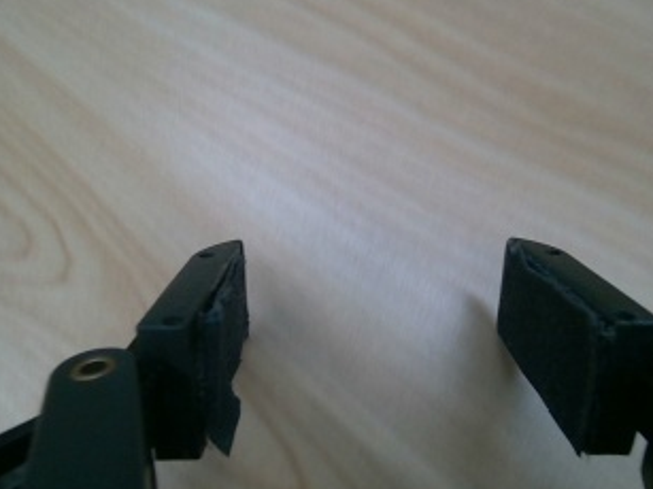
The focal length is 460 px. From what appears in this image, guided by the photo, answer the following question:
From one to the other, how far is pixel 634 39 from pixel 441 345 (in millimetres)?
129

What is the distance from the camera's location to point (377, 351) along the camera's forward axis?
0.108 metres

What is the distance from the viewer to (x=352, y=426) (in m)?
0.101

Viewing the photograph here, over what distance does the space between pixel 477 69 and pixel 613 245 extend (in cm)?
6.9

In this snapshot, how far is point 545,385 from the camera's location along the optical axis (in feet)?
0.255

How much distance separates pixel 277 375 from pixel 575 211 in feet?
0.291

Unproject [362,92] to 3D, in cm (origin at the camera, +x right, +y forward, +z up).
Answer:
(1.1, 14.4, 4.8)

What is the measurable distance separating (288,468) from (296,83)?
109 millimetres

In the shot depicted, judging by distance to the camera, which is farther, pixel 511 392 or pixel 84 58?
pixel 84 58

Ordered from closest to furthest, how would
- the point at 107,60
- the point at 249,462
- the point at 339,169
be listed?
the point at 249,462
the point at 339,169
the point at 107,60

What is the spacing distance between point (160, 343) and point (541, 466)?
82 mm

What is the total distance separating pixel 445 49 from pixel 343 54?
34 mm

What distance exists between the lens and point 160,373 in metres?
0.065

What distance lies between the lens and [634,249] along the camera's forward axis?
0.117 metres

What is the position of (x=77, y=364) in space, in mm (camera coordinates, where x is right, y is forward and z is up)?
(-34, 63, -16)

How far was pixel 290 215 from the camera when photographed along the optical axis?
124 millimetres

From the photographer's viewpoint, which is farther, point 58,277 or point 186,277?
point 58,277

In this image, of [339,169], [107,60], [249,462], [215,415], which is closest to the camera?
[215,415]

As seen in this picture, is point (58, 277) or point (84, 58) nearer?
point (58, 277)

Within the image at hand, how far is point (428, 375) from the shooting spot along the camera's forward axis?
0.105 meters

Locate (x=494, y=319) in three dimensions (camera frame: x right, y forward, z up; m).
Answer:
(0.041, 0.111, -0.018)

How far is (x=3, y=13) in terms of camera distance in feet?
0.536

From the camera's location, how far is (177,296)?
0.072m
